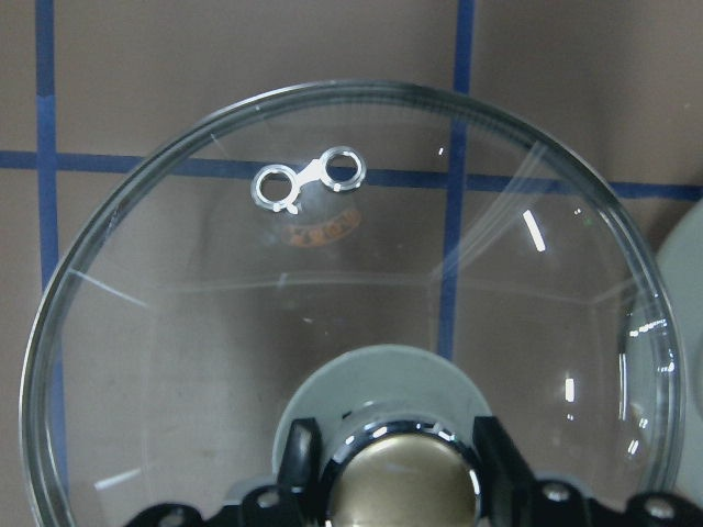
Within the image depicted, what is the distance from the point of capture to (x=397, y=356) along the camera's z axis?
0.166 metres

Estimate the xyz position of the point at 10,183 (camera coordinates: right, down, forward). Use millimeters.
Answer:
(-185, -42, 270)

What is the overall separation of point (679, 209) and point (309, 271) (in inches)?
8.84

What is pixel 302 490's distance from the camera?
0.121 meters

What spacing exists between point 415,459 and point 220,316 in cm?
19.4

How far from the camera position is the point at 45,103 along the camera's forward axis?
0.900 ft

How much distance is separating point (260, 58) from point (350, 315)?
15.4 centimetres

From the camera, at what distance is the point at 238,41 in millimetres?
275

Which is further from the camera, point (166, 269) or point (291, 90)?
point (166, 269)

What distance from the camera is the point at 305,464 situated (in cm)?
13.1

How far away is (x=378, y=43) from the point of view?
0.914ft

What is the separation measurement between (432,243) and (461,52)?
0.355ft

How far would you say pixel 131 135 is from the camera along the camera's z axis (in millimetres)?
275

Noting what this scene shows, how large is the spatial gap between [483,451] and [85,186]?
0.246 meters

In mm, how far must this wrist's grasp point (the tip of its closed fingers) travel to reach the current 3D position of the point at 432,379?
25

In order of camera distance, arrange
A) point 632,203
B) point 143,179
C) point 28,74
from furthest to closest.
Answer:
point 632,203 > point 28,74 > point 143,179

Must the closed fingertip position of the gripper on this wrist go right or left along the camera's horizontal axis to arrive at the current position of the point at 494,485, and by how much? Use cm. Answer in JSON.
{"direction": "right", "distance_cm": 2.5}

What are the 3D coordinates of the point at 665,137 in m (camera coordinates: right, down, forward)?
(0.181, -0.073, 0.297)

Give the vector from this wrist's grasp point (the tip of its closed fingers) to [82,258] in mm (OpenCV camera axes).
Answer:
(-108, -60, 17)

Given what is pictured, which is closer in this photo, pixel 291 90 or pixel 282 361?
pixel 291 90

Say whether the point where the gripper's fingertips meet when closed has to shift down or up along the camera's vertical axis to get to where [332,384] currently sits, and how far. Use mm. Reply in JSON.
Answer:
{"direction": "up", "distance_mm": 21}

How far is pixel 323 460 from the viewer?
0.454 ft

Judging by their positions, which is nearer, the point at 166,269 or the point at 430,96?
the point at 430,96

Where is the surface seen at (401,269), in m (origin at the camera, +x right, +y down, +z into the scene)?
(0.027, 0.004, 0.302)

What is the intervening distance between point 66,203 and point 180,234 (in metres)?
0.061

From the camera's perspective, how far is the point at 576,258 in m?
0.308

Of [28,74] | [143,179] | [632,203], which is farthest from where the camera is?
[632,203]
